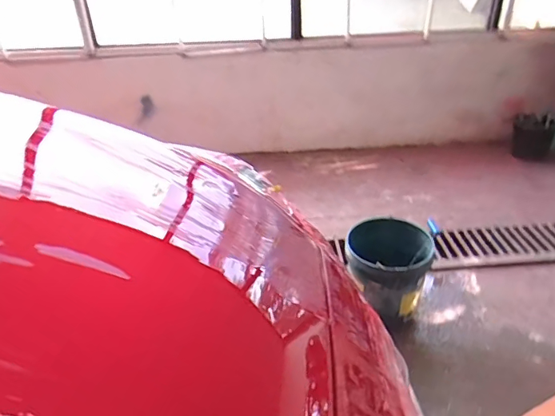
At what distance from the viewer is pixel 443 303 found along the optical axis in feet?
6.090

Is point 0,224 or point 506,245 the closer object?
point 0,224

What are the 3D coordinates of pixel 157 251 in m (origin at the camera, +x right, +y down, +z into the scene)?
(-0.181, 0.066, 0.714)

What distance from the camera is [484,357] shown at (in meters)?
1.680

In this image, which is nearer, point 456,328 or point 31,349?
point 31,349

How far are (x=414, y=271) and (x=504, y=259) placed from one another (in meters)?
0.753

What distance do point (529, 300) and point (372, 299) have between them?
0.728m

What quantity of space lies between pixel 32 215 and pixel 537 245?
2403mm

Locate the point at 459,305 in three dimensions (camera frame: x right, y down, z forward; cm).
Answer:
(74.2, 39.8, 186.6)

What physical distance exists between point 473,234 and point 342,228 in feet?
2.182

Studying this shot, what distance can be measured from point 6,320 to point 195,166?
1.696 ft

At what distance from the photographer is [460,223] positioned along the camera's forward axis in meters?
2.375

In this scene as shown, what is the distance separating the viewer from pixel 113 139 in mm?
1000

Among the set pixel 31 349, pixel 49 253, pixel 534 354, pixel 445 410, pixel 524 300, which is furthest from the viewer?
pixel 524 300

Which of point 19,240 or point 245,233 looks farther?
point 245,233

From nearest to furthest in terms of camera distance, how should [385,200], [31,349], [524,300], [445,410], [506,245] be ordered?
[31,349], [445,410], [524,300], [506,245], [385,200]

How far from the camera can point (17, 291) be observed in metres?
0.615

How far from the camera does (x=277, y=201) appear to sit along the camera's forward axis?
104.7 cm

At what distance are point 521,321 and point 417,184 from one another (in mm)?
1194

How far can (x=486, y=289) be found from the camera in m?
1.940

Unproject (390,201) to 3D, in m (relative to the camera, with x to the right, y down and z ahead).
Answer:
(0.684, -0.038, 2.782)

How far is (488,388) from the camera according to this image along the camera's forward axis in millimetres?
1567

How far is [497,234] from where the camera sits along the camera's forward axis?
2350 millimetres
